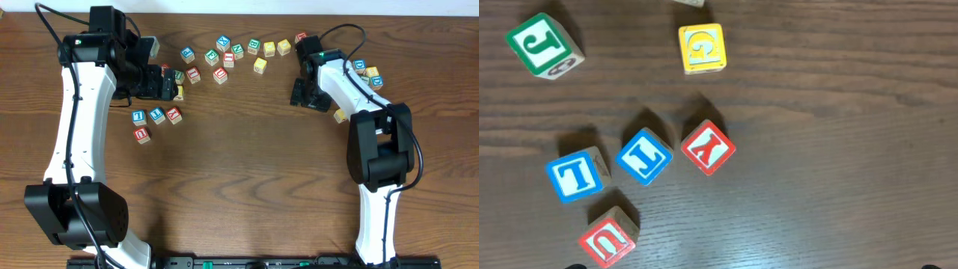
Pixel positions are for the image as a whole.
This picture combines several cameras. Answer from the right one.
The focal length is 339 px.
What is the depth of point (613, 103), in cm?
25.9
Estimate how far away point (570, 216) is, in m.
0.267
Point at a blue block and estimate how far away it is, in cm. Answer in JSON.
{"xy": [644, 156], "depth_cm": 24.0}
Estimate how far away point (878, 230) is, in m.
0.325
